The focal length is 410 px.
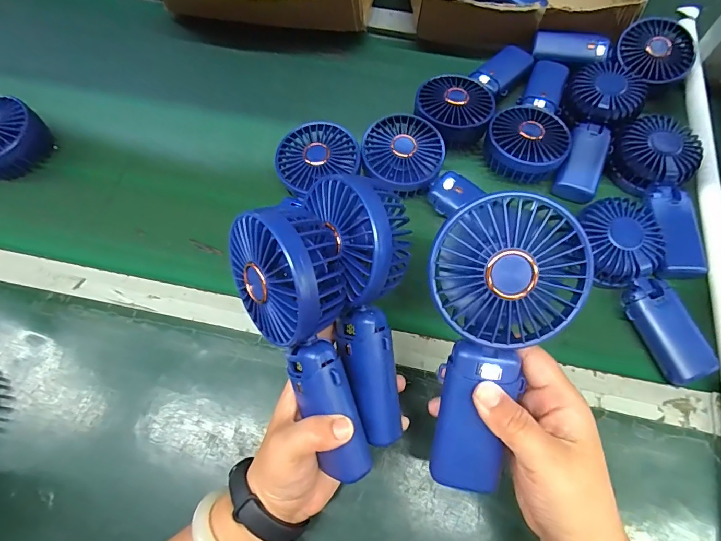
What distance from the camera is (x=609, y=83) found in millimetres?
453

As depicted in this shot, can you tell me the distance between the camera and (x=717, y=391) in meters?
0.35

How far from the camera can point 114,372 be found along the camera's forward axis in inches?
14.79

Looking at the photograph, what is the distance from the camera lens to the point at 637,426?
1.127 feet

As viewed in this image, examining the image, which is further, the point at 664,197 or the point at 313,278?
the point at 664,197

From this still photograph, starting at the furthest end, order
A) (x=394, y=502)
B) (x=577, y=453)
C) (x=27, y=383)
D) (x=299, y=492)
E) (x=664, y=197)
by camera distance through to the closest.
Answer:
(x=664, y=197)
(x=27, y=383)
(x=394, y=502)
(x=299, y=492)
(x=577, y=453)

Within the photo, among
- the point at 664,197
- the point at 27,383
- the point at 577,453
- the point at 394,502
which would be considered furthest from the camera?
the point at 664,197

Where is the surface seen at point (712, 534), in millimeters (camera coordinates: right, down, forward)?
(277, 208, 314)

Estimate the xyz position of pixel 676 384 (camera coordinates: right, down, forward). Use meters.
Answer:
(0.285, 0.102, 0.361)

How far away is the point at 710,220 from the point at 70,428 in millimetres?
634

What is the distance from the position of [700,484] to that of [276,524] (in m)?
0.34

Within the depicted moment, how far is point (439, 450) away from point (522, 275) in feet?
0.41

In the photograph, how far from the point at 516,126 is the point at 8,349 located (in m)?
0.54

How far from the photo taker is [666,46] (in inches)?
18.35

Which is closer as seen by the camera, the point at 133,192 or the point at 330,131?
the point at 330,131

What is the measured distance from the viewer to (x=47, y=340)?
1.255 feet

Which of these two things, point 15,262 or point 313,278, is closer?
point 313,278

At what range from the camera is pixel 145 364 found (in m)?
0.38

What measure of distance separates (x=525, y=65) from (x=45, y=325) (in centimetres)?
59.0

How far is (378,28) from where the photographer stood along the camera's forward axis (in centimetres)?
54.8

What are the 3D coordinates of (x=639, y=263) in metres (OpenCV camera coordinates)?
(0.261, -0.006, 0.374)

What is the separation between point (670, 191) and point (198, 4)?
0.60 metres

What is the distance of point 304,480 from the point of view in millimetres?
268
